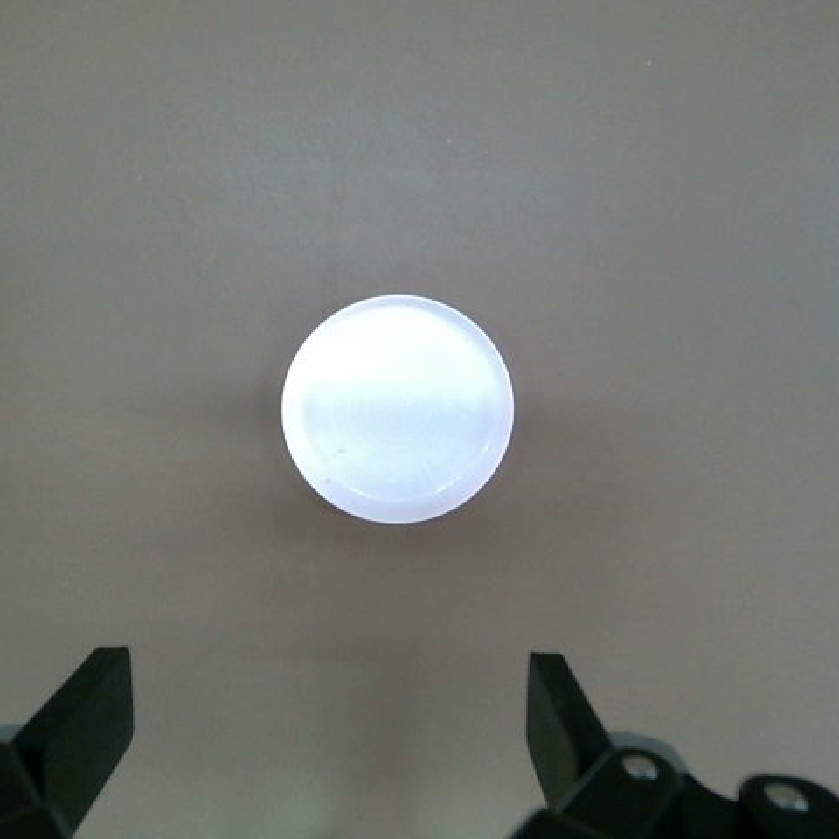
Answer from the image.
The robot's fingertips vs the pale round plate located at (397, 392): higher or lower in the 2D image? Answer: lower
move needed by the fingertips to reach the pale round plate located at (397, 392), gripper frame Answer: 2.9 cm right / 3.8 cm up / 39.7 cm forward
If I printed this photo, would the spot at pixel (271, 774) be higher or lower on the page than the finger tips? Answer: lower
